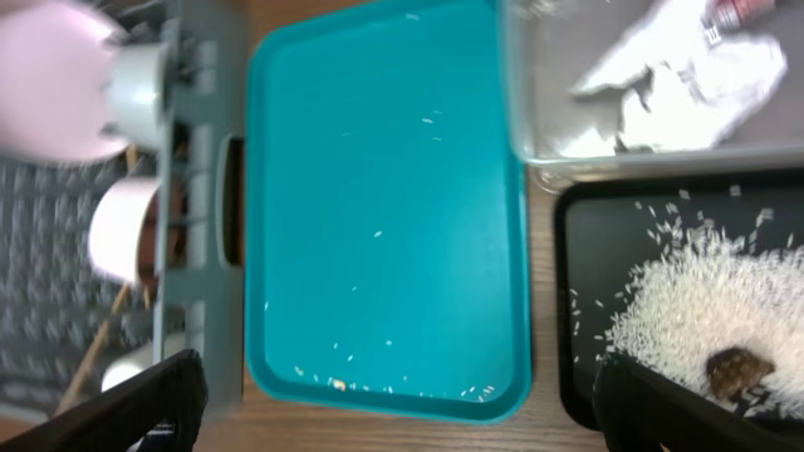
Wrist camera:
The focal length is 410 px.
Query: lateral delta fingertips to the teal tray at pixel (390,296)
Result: Left by 1.0cm
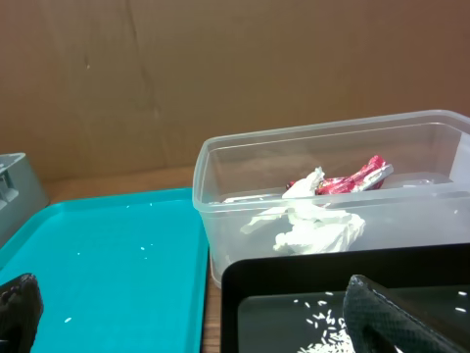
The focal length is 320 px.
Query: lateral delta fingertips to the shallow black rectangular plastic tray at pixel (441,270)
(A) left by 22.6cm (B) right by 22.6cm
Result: (B) right by 22.6cm
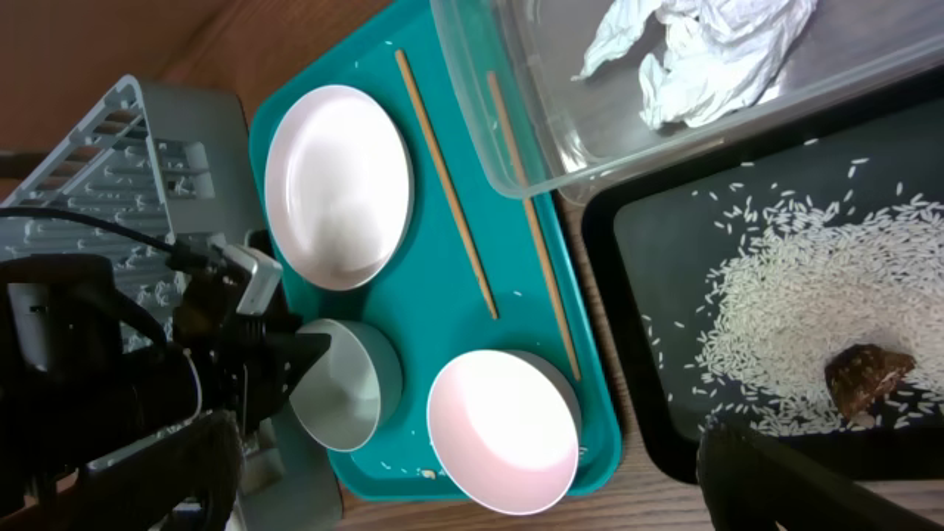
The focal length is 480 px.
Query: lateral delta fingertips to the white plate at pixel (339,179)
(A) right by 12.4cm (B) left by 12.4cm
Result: (B) left by 12.4cm
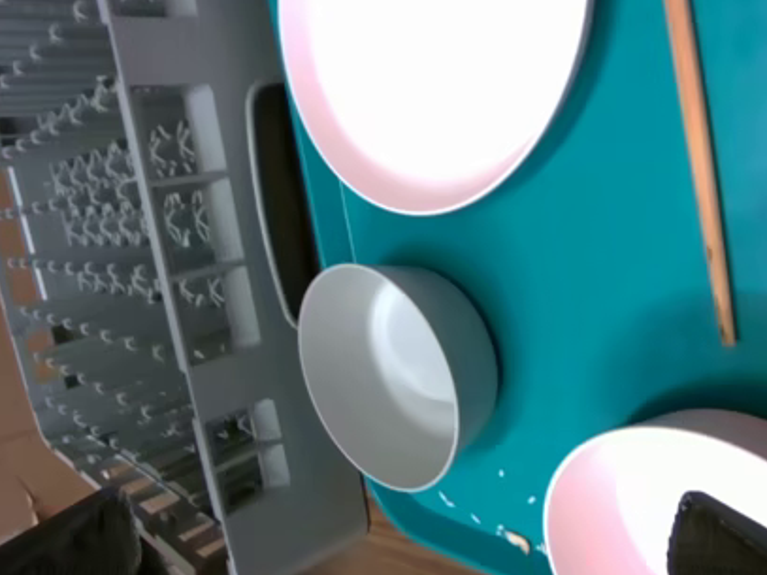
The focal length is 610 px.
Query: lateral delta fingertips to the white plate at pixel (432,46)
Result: Right by 1.3cm
